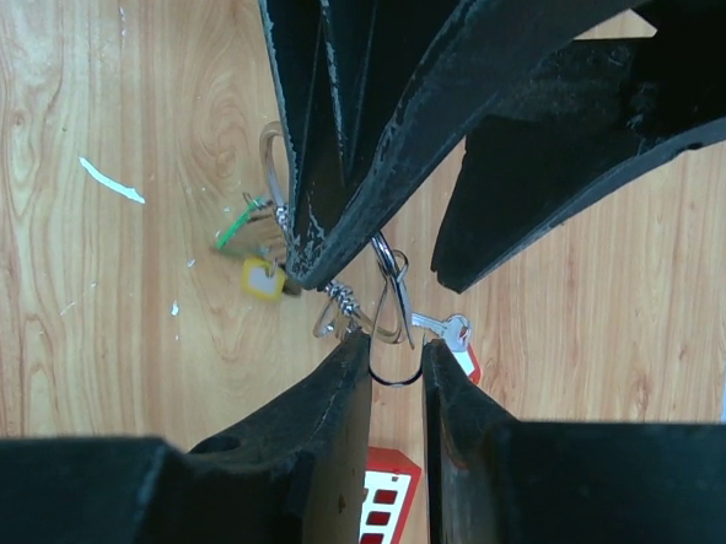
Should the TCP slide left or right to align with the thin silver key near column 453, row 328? Confirmed: right.
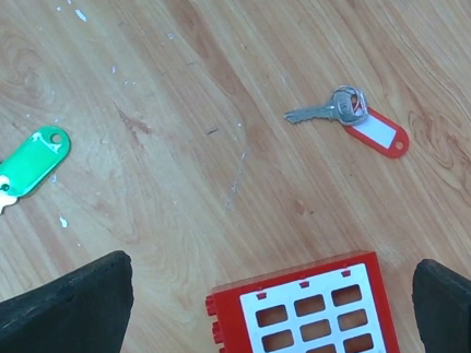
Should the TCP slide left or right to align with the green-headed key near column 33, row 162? Confirmed: left.
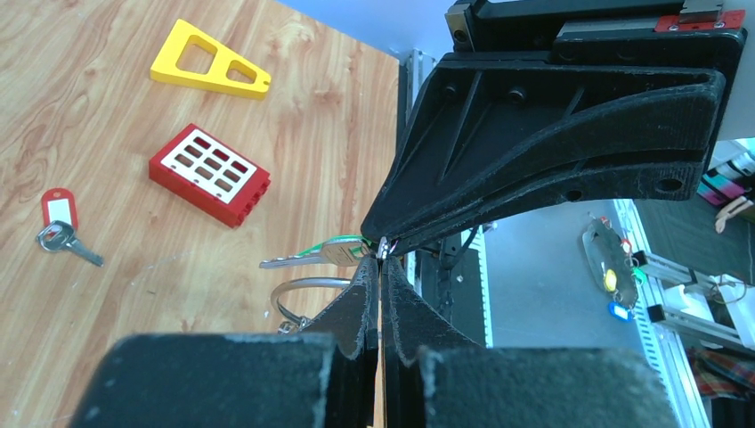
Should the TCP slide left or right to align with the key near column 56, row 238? Confirmed: left.
